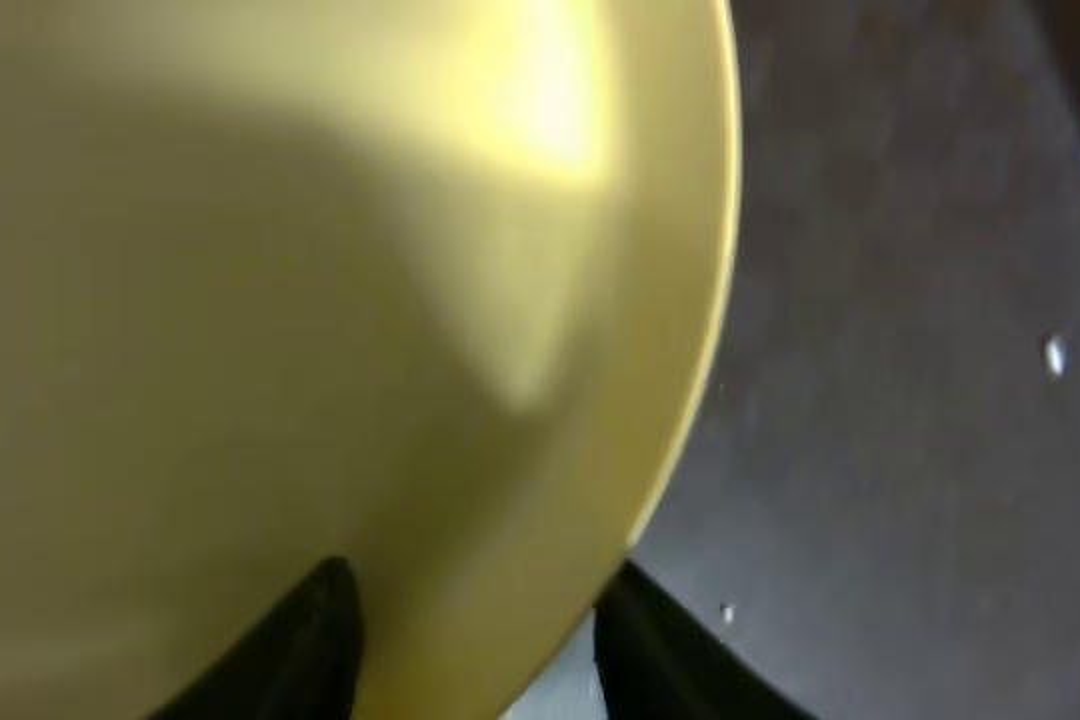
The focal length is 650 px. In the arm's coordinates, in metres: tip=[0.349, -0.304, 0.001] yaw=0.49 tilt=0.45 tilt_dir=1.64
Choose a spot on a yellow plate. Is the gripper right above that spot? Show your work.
Yellow plate: pixel (227, 301)
Where the gripper would land: (461, 591)
Offset right in the picture ≈ -0.032 m
Offset up in the picture ≈ 0.042 m
Picture right, in the arm's axes = (cos(yaw), sin(yaw)) = (cos(0.49), sin(0.49)) = (0.882, 0.471)
Picture up, in the arm's axes = (-sin(yaw), cos(yaw)) = (-0.471, 0.882)
Move = offset right * picture right + offset up * picture up = -0.032 * (0.882, 0.471) + 0.042 * (-0.471, 0.882) = (-0.048, 0.022) m
Goal = tip + move = (0.349, -0.304) + (-0.048, 0.022) = (0.301, -0.282) m
Length of the move = sqrt((-0.048)^2 + 0.022^2) = 0.053 m
Lined up (within 0.02 m)? 0.053 >= 0.02, so no
